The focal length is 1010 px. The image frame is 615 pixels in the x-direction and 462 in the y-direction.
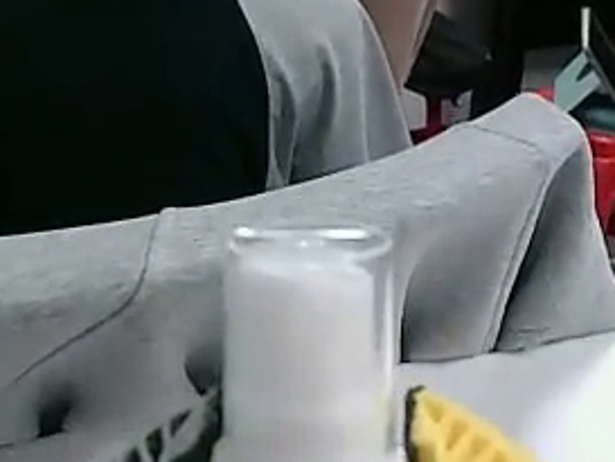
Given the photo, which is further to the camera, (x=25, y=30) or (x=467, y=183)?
(x=25, y=30)

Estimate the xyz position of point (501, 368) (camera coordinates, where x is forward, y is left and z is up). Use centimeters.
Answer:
(59.3, -11.3, -8.0)

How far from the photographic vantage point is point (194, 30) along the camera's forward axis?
1.965ft

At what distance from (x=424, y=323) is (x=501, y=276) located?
52mm

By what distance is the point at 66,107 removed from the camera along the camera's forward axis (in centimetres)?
59.2

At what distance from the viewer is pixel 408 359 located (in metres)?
0.588

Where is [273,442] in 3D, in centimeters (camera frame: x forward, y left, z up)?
(11.4, 0.4, -2.4)

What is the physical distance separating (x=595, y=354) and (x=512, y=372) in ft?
0.178

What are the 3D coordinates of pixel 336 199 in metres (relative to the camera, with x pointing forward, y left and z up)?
(0.455, -0.013, 0.014)

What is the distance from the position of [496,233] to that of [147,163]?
22.0cm

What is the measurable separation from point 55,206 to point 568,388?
31.9cm

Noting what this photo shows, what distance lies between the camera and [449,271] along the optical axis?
0.524 m

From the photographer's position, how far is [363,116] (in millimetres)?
652

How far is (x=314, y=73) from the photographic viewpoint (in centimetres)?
62.6

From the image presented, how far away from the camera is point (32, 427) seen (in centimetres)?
52.0

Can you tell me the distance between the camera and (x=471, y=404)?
56.7 centimetres

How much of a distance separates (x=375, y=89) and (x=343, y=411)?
0.554 meters

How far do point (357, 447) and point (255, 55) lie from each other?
515 millimetres

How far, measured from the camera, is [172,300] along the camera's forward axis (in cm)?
43.4
